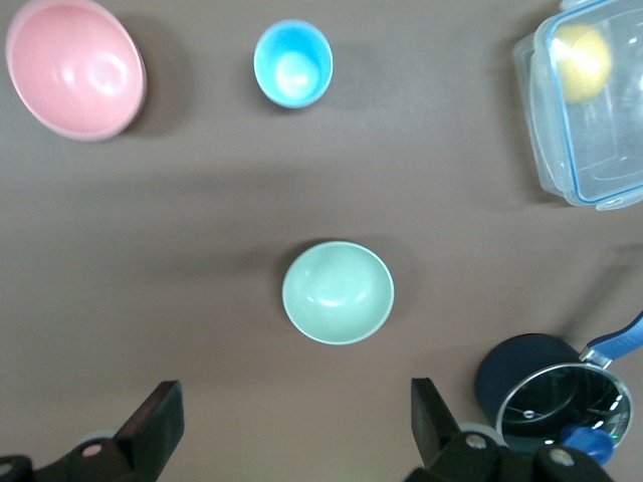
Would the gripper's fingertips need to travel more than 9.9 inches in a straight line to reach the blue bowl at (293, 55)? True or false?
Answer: true
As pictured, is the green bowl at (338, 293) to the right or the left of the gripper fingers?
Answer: right
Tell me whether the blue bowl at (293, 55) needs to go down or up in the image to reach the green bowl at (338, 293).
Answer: down
